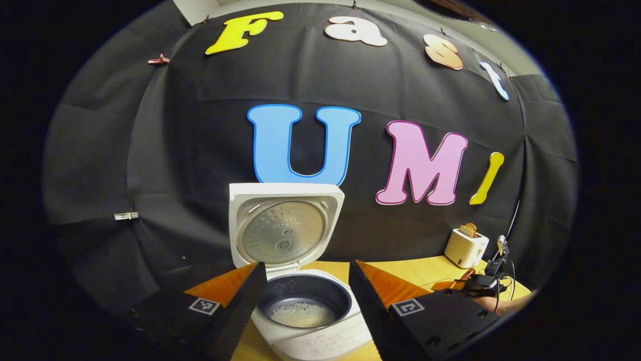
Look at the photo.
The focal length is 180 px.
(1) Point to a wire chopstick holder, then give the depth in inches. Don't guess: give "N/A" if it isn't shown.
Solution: N/A
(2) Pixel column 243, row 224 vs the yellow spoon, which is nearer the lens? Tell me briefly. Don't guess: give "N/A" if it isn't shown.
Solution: N/A
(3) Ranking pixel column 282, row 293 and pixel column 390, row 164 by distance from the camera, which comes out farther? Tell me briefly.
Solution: It would be pixel column 390, row 164.
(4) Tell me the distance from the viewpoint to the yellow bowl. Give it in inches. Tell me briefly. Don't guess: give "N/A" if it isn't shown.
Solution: N/A
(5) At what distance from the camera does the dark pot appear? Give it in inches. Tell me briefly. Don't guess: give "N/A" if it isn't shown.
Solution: Around 13.8 inches.
